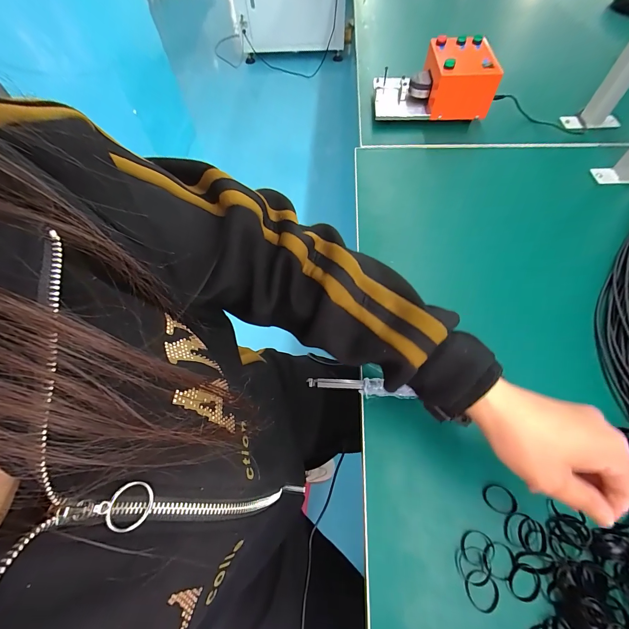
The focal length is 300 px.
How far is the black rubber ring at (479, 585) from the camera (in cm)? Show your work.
Edges: (485, 575), (485, 613)
Actual size ≈ 3.3 cm
Apparent size = 613 − 575 = 38 px
Depth = focal length × actual size / apparent size = 300 × 3.3 / 38 = 26.1 cm
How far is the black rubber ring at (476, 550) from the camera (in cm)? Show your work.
Edges: (457, 549), (495, 549)
Actual size ≈ 3.4 cm
Apparent size = 495 − 457 = 38 px
Depth = focal length × actual size / apparent size = 300 × 3.4 / 38 = 26.8 cm
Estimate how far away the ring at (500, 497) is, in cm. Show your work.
Edges: (483, 488), (517, 511)
Actual size ≈ 4.0 cm
Apparent size = √((517 − 483)² + (511 − 488)²) = 41 px
Depth = focal length × actual size / apparent size = 300 × 4.0 / 41 = 29.3 cm
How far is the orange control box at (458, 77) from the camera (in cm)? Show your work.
Edges: (463, 37), (463, 120)
Actual size ≈ 16.7 cm
Apparent size = 120 − 37 = 83 px
Depth = focal length × actual size / apparent size = 300 × 16.7 / 83 = 60.4 cm
